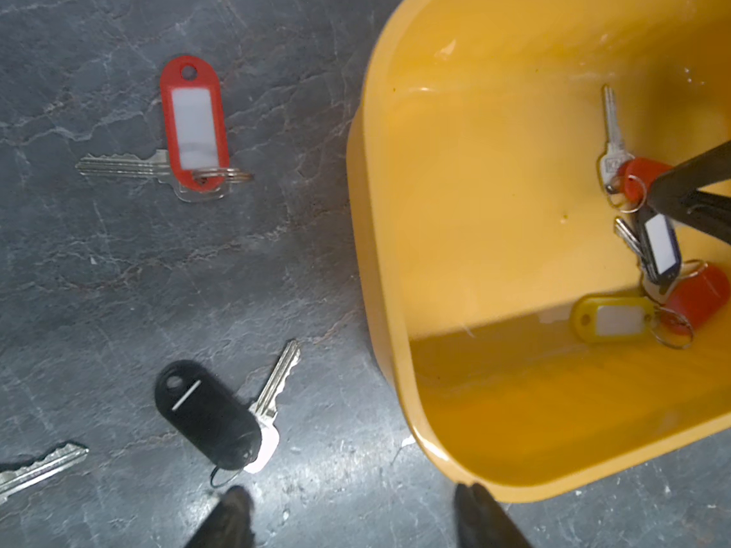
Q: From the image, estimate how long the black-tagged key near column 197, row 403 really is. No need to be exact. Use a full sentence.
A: The longest visible dimension of the black-tagged key near column 197, row 403 is 5 centimeters.
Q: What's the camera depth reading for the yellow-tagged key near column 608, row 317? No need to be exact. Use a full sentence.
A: The depth of the yellow-tagged key near column 608, row 317 is 22 centimeters.
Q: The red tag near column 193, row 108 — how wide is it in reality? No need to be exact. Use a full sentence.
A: To fit around the red tag near column 193, row 108, the fingers should spread 2 centimeters.
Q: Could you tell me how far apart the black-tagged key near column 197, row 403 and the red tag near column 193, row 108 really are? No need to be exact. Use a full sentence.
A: The black-tagged key near column 197, row 403 and the red tag near column 193, row 108 sit about 11 centimeters from each other.
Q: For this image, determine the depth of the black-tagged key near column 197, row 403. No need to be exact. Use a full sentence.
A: The estimated depth of the black-tagged key near column 197, row 403 from the camera is 17 centimeters.
